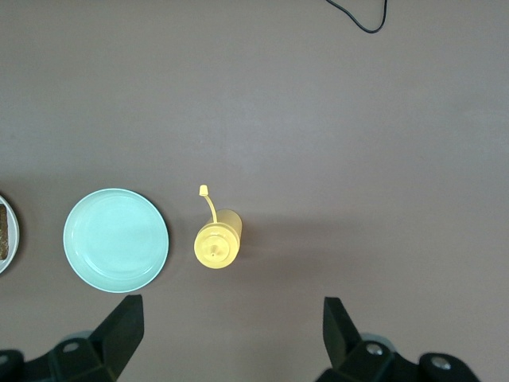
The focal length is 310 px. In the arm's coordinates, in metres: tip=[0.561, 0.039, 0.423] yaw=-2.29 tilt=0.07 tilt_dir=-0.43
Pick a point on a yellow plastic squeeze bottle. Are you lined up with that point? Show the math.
Yellow plastic squeeze bottle: at (218, 240)
Where the gripper would land: (253, 212)
Offset right in the picture ≈ -0.044 m
Offset up in the picture ≈ -0.018 m
Picture right, in the arm's axes = (cos(yaw), sin(yaw)) = (cos(-2.29), sin(-2.29)) = (-0.659, -0.752)
Picture up, in the arm's axes = (-sin(yaw), cos(yaw)) = (0.752, -0.659)
Move = offset right · picture right + offset up · picture up = -0.044 · (-0.659, -0.752) + (-0.018) · (0.752, -0.659) = (0.015, 0.045) m
New position = tip + move = (0.561, 0.039) + (0.015, 0.045) = (0.576, 0.084) m
Length of the move = √(0.015² + 0.045²) = 0.047 m
Lined up (within 0.02 m)? 0.047 ≥ 0.02, so no
